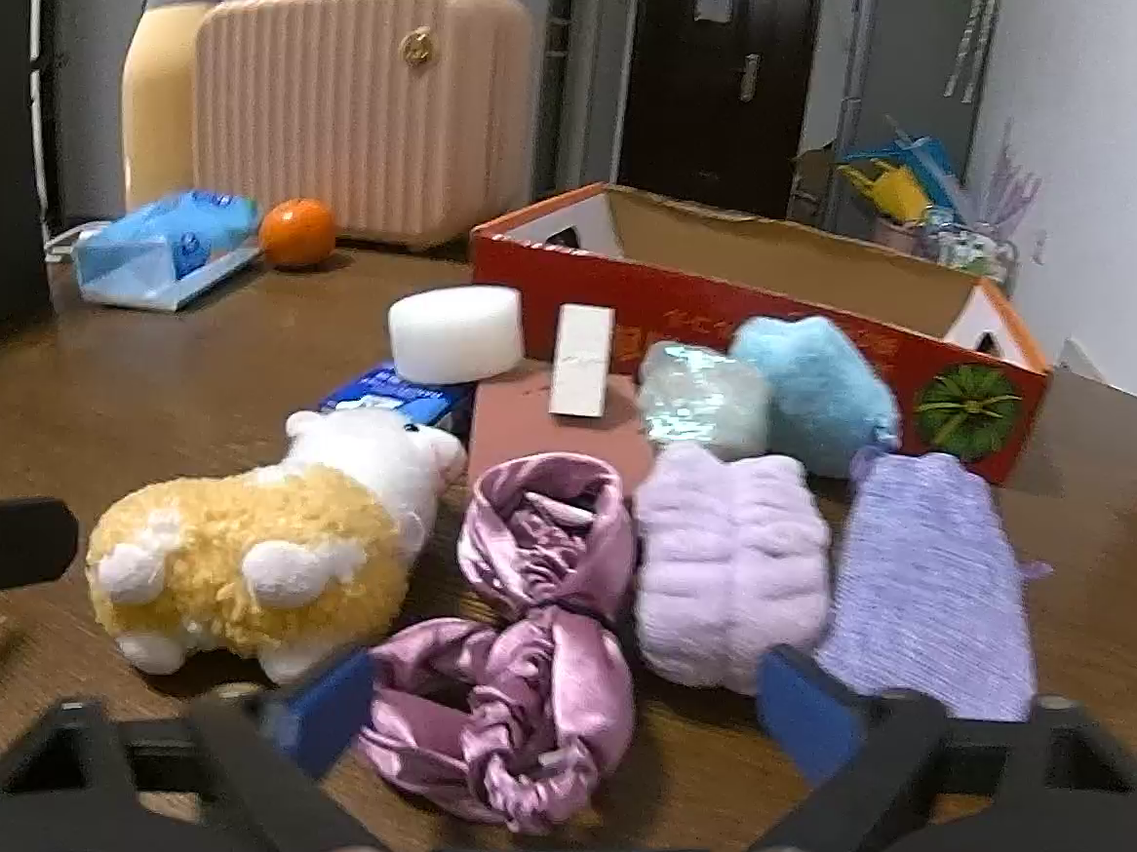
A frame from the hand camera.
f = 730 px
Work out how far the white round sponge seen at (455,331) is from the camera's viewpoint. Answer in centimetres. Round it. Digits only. 31
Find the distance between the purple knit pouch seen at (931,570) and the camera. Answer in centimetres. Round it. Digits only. 22
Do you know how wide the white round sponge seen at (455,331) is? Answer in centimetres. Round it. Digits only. 6
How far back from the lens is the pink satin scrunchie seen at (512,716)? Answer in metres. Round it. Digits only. 0.17
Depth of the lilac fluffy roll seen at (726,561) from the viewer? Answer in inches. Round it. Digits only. 8
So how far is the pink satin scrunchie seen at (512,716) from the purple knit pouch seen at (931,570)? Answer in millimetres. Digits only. 147
